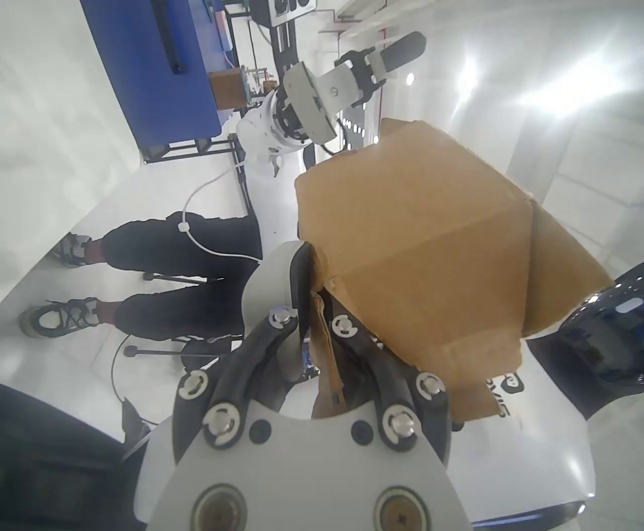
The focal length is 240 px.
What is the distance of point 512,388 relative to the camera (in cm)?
25.7

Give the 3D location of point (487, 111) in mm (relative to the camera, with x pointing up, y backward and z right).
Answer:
(2732, -4034, 3098)

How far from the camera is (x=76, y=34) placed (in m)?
0.311

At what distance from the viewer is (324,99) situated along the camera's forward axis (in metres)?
0.242

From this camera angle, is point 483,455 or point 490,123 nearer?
point 483,455

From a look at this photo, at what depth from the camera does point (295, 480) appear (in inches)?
1.91

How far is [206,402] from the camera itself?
66 millimetres

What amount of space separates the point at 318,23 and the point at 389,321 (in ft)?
25.734

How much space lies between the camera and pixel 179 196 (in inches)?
83.91

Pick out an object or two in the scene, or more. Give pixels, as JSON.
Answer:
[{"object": "carton", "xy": [418, 241]}]

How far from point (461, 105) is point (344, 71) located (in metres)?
5.781

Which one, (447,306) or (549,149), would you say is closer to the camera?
(447,306)

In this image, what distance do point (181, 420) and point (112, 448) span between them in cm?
86.0

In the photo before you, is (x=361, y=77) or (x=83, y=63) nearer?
(x=361, y=77)

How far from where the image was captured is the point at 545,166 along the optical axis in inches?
141.12

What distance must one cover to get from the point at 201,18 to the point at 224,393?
0.824 m

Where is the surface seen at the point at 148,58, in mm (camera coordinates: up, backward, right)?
(410, -439, -325)

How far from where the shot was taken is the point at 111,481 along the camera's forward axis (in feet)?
1.658
